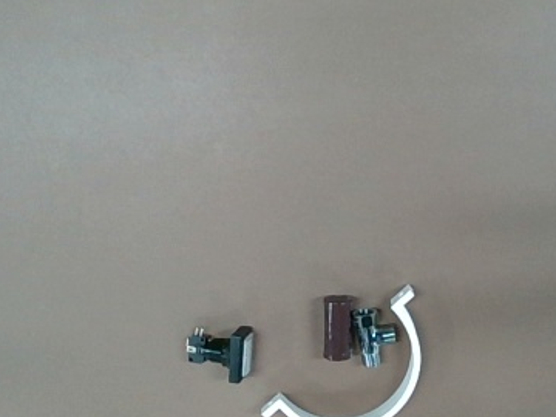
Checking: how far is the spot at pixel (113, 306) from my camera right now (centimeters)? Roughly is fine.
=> roughly 62 cm
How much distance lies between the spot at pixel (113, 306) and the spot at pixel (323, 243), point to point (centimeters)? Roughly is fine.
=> roughly 22 cm
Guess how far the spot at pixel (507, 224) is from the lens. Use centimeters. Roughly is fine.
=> roughly 58 cm
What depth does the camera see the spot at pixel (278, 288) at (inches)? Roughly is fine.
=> roughly 24 in
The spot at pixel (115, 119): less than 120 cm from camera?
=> yes
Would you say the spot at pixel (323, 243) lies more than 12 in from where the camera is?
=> yes
